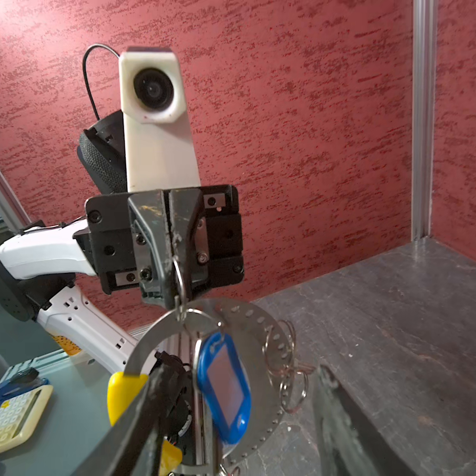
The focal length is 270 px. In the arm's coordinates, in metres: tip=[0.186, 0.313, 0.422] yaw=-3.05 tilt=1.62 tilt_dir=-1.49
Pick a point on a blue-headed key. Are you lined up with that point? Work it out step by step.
Blue-headed key: at (225, 396)
Spot straight below the gripper: (236, 393)
Gap right in the image: about -0.005 m
Gap up in the image: about 0.000 m
Image right, in the arm's axes = (cos(yaw), sin(yaw)) = (cos(-3.05), sin(-3.05)) = (-0.996, -0.091)
Image up, in the arm's axes = (-sin(yaw), cos(yaw)) = (0.091, -0.996)
Move = gap right * image right + gap up * image up = -0.005 * (-0.996, -0.091) + 0.000 * (0.091, -0.996) = (0.005, 0.000) m
Goal = tip + move = (0.186, 0.313) + (0.005, 0.000) = (0.191, 0.313) m
Length of the move = sqrt(0.005^2 + 0.000^2) = 0.005 m
Lined up (within 0.02 m)? 0.005 < 0.02, so yes
